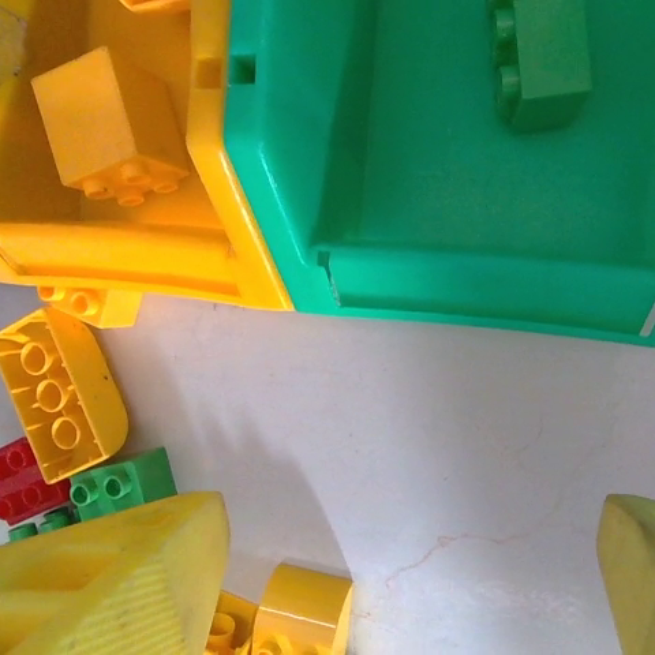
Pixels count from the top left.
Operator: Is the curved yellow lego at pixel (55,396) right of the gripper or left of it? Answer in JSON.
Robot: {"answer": "left"}
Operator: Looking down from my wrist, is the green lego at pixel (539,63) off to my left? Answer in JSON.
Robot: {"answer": false}
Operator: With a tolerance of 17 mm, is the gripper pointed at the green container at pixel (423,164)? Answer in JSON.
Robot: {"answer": false}
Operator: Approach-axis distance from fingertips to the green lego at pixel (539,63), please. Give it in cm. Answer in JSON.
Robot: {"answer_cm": 10.3}
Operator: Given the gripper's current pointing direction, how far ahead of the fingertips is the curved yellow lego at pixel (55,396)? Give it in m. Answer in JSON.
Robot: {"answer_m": 0.107}
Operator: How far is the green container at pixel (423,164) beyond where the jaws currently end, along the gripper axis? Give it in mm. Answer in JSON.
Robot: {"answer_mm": 126}
